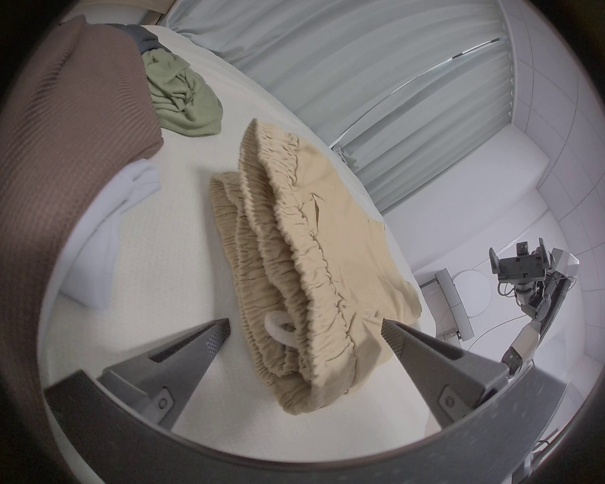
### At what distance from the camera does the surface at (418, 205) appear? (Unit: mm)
1825

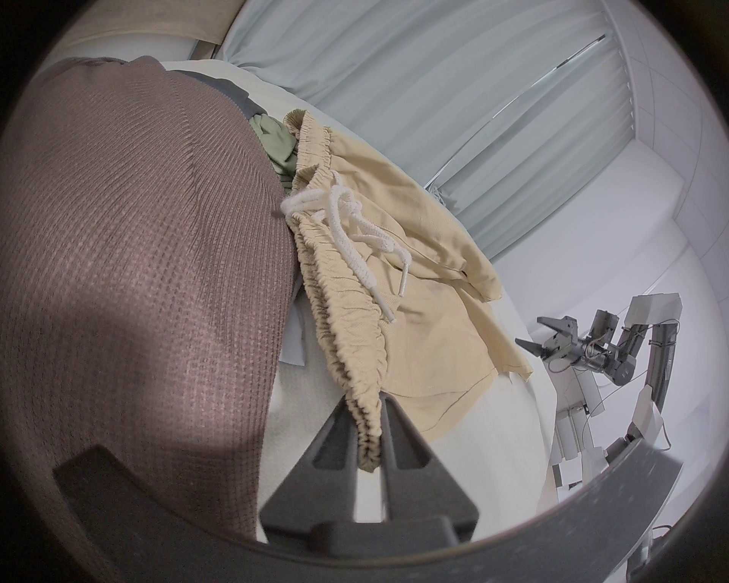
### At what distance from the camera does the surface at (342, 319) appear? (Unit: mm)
80

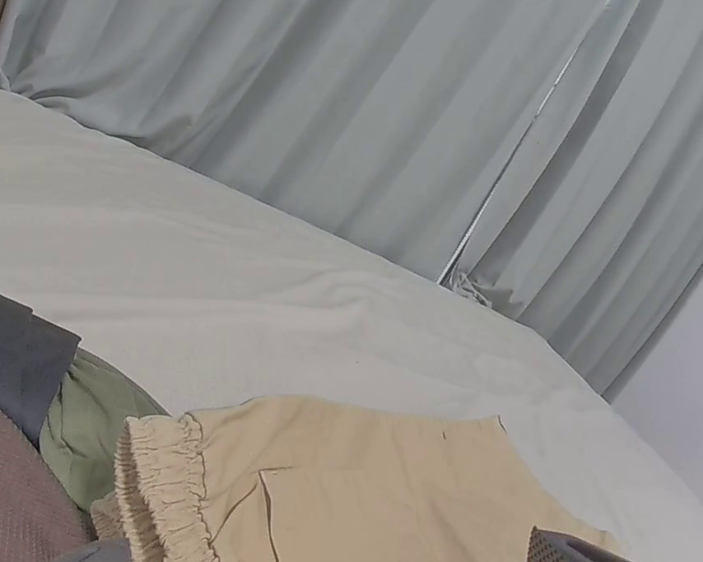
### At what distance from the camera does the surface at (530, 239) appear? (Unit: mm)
1443

